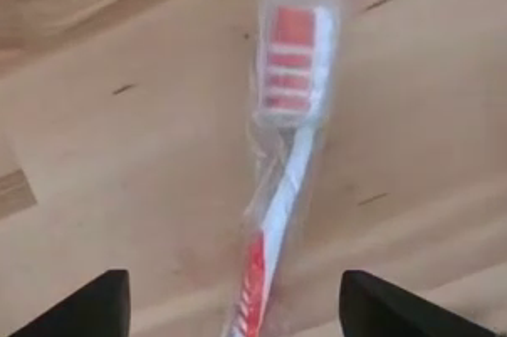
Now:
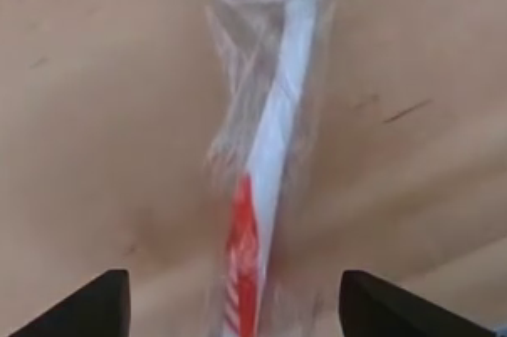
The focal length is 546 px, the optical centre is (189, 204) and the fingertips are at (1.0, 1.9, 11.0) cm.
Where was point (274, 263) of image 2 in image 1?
[274, 291]
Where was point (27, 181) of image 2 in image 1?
[111, 220]
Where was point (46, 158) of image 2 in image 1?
[126, 206]
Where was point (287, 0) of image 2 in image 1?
[296, 131]
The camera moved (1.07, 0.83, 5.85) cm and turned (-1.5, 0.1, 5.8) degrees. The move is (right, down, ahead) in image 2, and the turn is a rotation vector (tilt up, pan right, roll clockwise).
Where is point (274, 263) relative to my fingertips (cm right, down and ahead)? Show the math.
Match in image 1: (274, 291)
Lens distortion: small
Without the rotation = (274, 291) rotated by (1.5, -0.1, -5.8) degrees = (280, 267)
Disparity in x = 280 - 274 = 6 px, too small to triangulate
Depth by eye ≈ 12.0 cm
Right of the camera = (x - centre x) × depth / focal length = (274 - 189) × 12.0 / 546 = 1.9 cm
Down from the camera = (y - centre y) × depth / focal length = (263 - 204) × 12.0 / 546 = 1.3 cm
From the fingertips = (right, down, depth) - fingertips = (1.9, 1.3, 12.0) - (1.0, 1.9, 11.0) = (0.9, -0.6, 1.0) cm
Is that point where the fingertips would close? maybe
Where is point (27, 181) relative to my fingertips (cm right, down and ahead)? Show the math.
Match in image 1: (111, 220)
Lens distortion: small
Without the rotation = (111, 220) rotated by (1.5, -0.1, -5.8) degrees = (111, 214)
Disparity in x = 111 - 27 = 84 px
Pixels from centre = 111 - 189 = -78 px
Depth = (focal length × move right - pixels from centre × move ahead) / disparity = (546 × 1.07 - (-78) × 5.85) / 84 = (584.22 - (-456.3)) / 84 = 1040.52 / 84 = 12.4 cm
Right of the camera = (x - centre x) × depth / focal length = (27 - 189) × 12.4 / 546 = -3.7 cm
Down from the camera = (y - centre y) × depth / focal length = (181 - 204) × 12.4 / 546 = -0.5 cm
From the fingertips = (right, down, depth) - fingertips = (-3.7, -0.5, 12.4) - (1.0, 1.9, 11.0) = (-4.7, -2.4, 1.4) cm
Is that point where the fingertips would close? no
